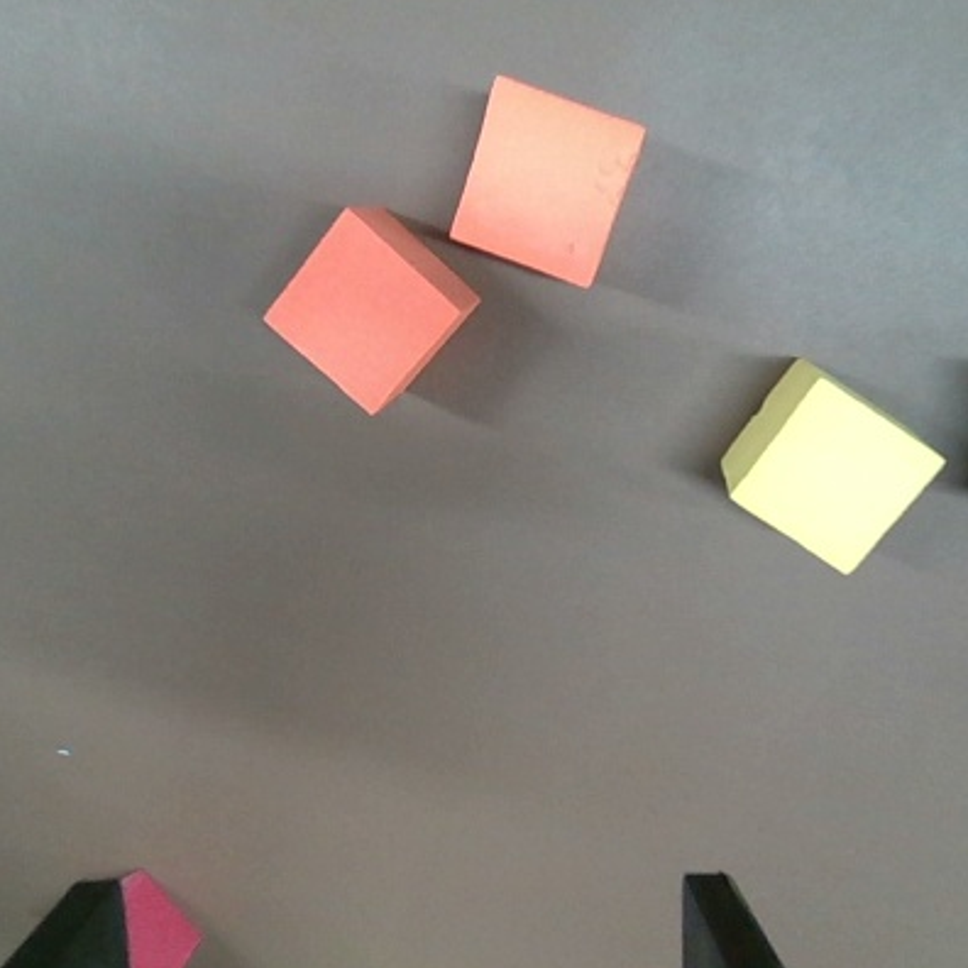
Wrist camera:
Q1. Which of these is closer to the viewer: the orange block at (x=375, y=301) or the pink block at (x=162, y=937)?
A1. The orange block, by the look of it.

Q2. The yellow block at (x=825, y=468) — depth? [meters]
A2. The depth is 0.377 meters.

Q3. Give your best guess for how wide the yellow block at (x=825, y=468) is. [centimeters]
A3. 7.2 centimeters, roughly.

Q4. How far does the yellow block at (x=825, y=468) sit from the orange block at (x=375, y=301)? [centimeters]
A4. Around 19.4 centimeters, point to point.

